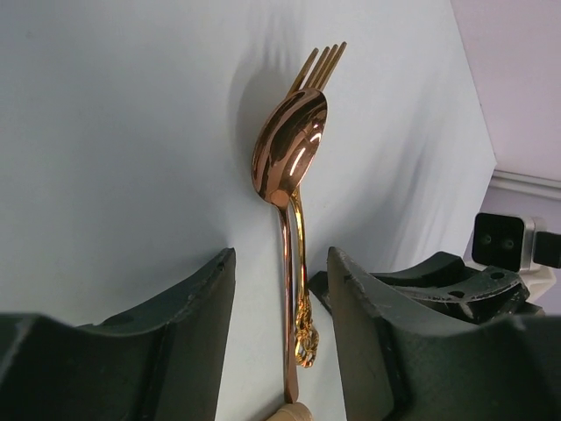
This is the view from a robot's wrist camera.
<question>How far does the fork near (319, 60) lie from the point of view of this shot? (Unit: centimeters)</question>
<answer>Approx. 15.4 cm</answer>
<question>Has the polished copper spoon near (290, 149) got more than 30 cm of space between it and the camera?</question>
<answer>No</answer>
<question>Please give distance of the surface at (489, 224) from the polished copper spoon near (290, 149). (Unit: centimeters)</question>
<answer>Approx. 20.6 cm</answer>
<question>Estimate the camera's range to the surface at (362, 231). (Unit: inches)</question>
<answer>Approx. 9.9 in</answer>
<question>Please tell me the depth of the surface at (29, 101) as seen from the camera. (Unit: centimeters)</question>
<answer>Approx. 8.3 cm</answer>
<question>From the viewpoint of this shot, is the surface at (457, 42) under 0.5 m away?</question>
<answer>Yes</answer>
